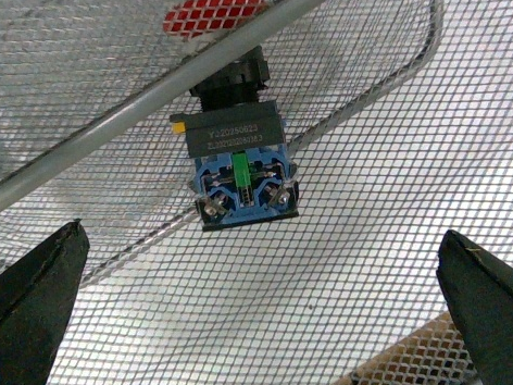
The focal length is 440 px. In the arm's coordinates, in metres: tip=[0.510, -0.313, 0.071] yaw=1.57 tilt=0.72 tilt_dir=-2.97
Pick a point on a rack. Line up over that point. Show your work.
Rack: pixel (195, 77)
Going straight down, the gripper lands at: (259, 223)
Error right in the image ≈ -0.016 m
Error up in the image ≈ 0.037 m
Image right, in the arm's axes = (cos(yaw), sin(yaw)) = (cos(1.57), sin(1.57)) = (0.001, 1.000)
Image up, in the arm's axes = (-sin(yaw), cos(yaw)) = (-1.000, 0.001)
Move = error right * image right + error up * image up = -0.016 * (0.001, 1.000) + 0.037 * (-1.000, 0.001) = (-0.037, -0.016) m
New position = tip + move = (0.510, -0.313) + (-0.037, -0.016) = (0.473, -0.329) m
Distance to move = sqrt((-0.037)^2 + (-0.016)^2) = 0.040 m
Already lined up (within 0.02 m)? 0.040 >= 0.02, so no
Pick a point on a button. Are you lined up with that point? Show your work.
Button: pixel (234, 139)
Going straight down, the gripper lands at: (259, 223)
Error right in the image ≈ -0.009 m
Error up in the image ≈ 0.027 m
Image right, in the arm's axes = (cos(yaw), sin(yaw)) = (cos(1.57), sin(1.57)) = (0.001, 1.000)
Image up, in the arm's axes = (-sin(yaw), cos(yaw)) = (-1.000, 0.001)
Move = error right * image right + error up * image up = -0.009 * (0.001, 1.000) + 0.027 * (-1.000, 0.001) = (-0.027, -0.009) m
New position = tip + move = (0.510, -0.313) + (-0.027, -0.009) = (0.483, -0.322) m
Distance to move = sqrt((-0.027)^2 + (-0.009)^2) = 0.028 m
Lined up (within 0.02 m)? 0.028 >= 0.02, so no
